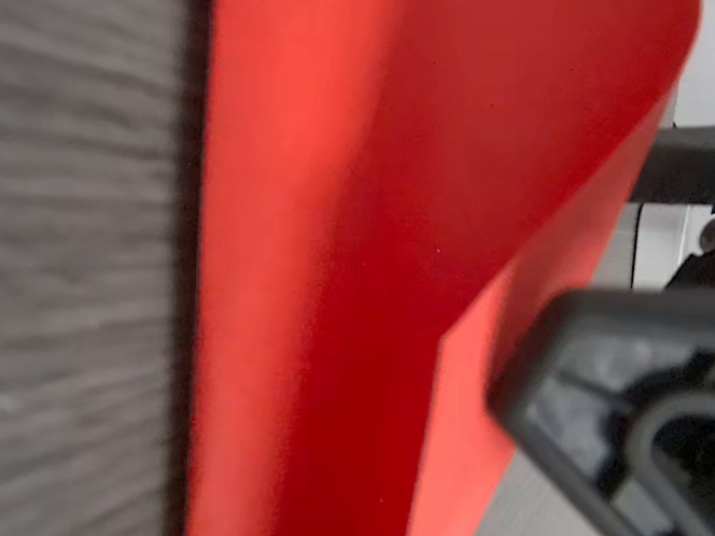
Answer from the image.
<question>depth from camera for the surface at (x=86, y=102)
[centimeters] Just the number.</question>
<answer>5.4</answer>
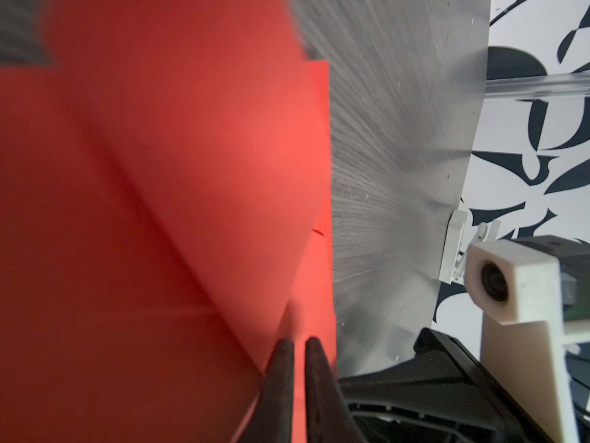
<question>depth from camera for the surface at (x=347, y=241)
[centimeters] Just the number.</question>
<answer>12.8</answer>
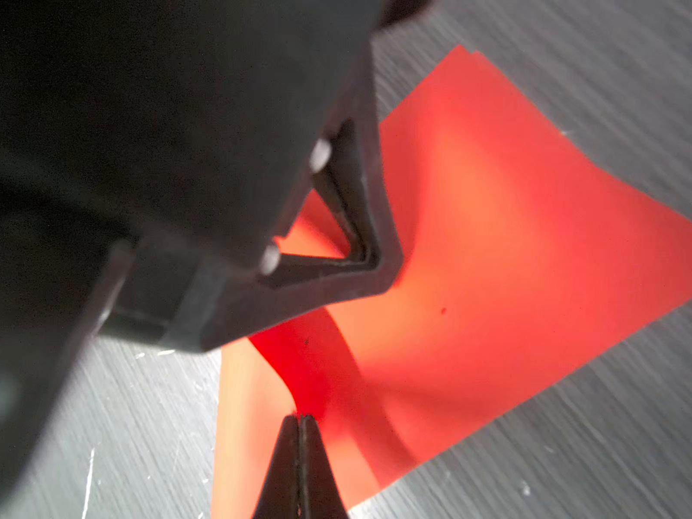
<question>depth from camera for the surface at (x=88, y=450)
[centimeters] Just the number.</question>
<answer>14.2</answer>
